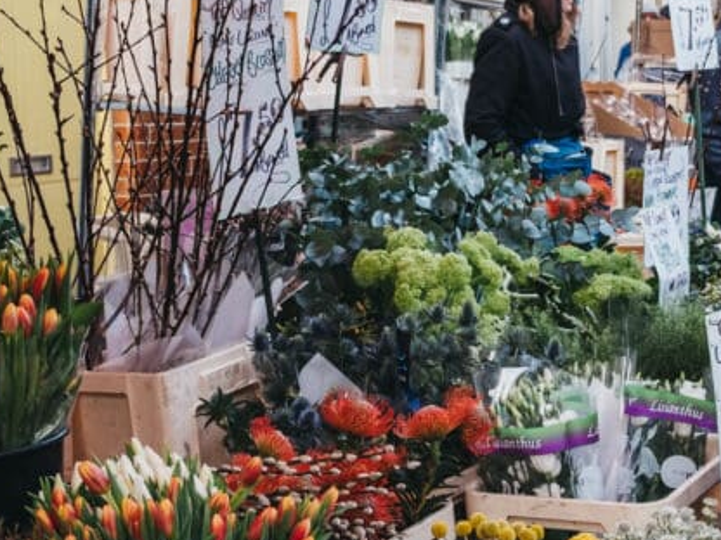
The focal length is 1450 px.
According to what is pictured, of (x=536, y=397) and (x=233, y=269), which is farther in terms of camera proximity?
(x=233, y=269)

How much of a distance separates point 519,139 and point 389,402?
8.11ft

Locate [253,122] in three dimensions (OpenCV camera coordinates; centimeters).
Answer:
(-24, -33, 324)

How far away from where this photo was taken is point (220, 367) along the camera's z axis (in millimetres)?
2864

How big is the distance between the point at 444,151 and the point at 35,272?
5.39ft

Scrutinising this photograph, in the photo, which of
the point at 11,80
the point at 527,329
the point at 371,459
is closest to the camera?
the point at 371,459

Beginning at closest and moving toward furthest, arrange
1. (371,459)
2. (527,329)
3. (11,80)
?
(371,459) → (527,329) → (11,80)

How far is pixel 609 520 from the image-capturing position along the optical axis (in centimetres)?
251

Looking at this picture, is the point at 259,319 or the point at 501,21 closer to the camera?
the point at 259,319

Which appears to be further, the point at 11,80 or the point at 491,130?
the point at 11,80

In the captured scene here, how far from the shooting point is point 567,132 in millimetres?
5190

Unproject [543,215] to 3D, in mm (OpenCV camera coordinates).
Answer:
(503, -150, 3949)

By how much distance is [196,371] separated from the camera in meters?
2.80

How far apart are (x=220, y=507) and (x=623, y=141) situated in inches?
177

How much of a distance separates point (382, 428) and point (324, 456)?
158mm

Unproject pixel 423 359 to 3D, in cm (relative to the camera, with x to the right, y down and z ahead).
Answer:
(12, 17, 275)

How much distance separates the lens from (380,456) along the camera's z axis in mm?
2422

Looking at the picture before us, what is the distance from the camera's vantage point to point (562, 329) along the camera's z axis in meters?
3.28

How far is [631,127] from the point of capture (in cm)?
649

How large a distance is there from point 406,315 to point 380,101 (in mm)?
1680

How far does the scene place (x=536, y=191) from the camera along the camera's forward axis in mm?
4255

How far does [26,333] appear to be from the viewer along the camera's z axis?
2.24m

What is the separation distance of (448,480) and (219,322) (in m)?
0.71
